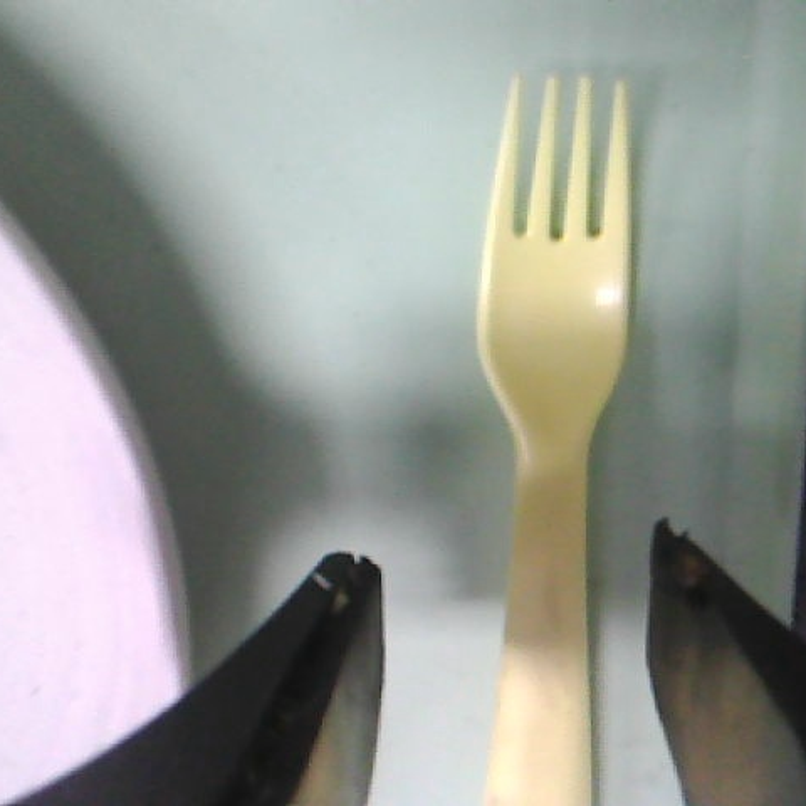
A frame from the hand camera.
The Euclidean distance from the gripper fingertips to the fork at [554, 286] is 5 cm.
